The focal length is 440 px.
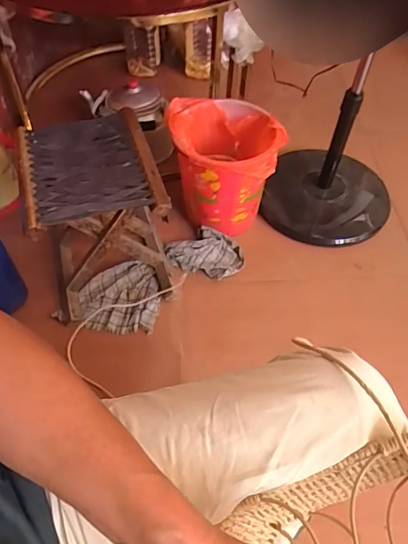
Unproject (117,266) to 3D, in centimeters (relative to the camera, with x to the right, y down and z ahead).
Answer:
(-20.9, -1.4, 105.2)

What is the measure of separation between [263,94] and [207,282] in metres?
0.879

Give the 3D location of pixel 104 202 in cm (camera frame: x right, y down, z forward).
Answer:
(-17.5, -12.3, 76.5)

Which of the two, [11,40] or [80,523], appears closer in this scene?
[80,523]

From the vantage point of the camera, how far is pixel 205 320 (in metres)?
0.983

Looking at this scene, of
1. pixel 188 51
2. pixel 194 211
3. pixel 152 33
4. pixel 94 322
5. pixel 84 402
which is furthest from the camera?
pixel 188 51

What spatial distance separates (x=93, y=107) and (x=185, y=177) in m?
0.416

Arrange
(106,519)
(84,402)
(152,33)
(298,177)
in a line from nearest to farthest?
(106,519)
(84,402)
(298,177)
(152,33)

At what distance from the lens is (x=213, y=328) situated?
97.6cm

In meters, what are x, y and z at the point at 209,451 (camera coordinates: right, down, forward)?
(0.005, 0.155, 0.377)

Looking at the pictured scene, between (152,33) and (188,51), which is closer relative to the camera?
(152,33)

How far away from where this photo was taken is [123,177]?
81.9 centimetres

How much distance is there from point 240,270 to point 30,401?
78.8 centimetres

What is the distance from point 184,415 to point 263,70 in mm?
1382

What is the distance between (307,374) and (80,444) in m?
0.211

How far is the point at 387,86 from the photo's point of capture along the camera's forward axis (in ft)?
4.811

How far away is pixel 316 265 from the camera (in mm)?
1077

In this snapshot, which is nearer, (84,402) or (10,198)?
(84,402)

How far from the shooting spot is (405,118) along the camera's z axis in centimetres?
144.2

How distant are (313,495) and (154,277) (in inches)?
27.26

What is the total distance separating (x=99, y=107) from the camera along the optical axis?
1.214 meters

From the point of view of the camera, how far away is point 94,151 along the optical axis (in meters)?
0.866

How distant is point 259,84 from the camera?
153.6 cm
